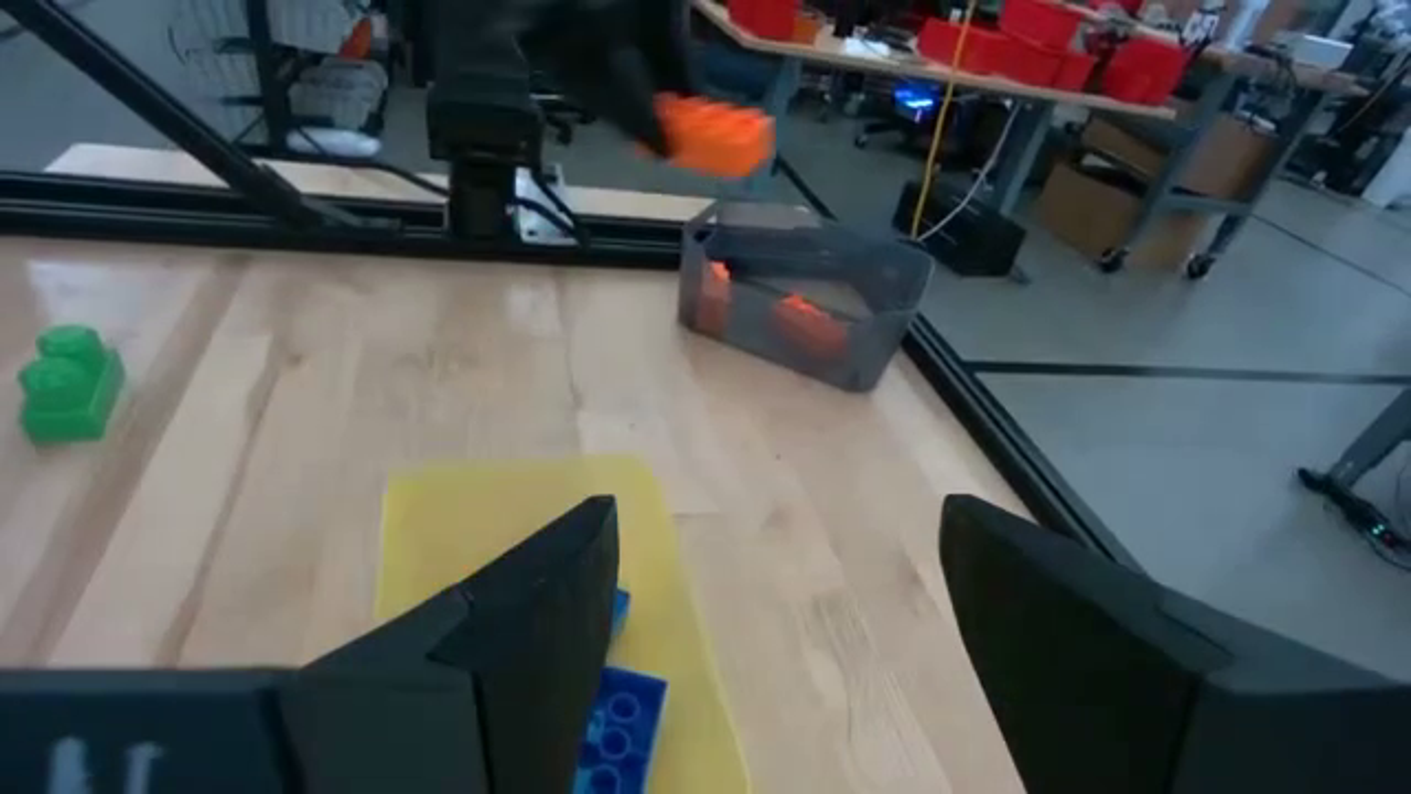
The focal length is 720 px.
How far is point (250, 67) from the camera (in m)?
2.17
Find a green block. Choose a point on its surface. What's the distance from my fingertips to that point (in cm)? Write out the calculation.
Where the fingertips would meet: at (777, 523), depth ≈ 10.9 cm
Green block: at (71, 378), depth ≈ 37.0 cm
Ahead = object depth − fingertip depth = 37.0 − 10.9 = 26.1 cm
Right of the fingertips ≈ -34.5 cm
Down from the fingertips ≈ -3.1 cm
Straight-line distance = √(ahead² + right² + down²) = √(26.1² + (-34.5)² + (-3.1)²) = 43.4 cm
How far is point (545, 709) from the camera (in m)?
0.07
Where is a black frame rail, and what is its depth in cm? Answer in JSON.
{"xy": [256, 212], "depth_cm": 56.8}
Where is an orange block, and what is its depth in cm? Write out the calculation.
Position in the image: (717, 133)
Opposite edges: (665, 127), (772, 149)
Span in the image = √((772 − 665)² + (149 − 127)²) = 109 px
Physical span ≈ 5.2 cm
Distance = focal length × physical span ÷ span in the image = 720 × 5.2 ÷ 109 = 34.3 cm
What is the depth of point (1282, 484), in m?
2.15
